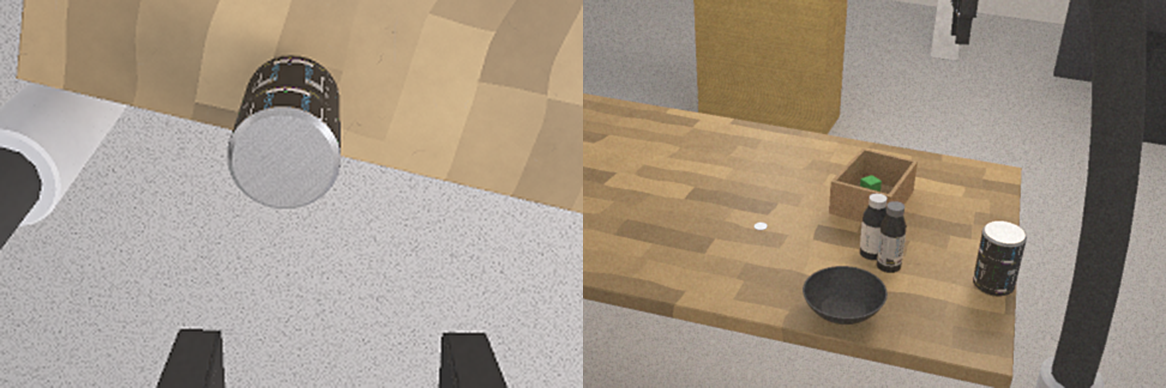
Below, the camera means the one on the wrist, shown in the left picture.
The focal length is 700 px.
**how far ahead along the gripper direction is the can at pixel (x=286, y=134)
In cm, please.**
About 31.2cm

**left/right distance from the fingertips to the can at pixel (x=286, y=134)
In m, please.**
Left by 0.027m

